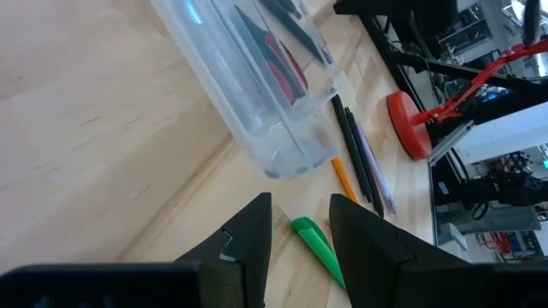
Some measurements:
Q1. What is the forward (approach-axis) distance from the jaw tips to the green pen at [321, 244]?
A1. 8.8 cm

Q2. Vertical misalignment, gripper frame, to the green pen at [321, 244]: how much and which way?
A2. 8.5 cm down

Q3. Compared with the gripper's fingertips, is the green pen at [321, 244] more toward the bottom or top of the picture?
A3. bottom

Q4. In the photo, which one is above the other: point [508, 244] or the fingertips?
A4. the fingertips

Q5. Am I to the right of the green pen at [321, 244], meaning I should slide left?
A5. no

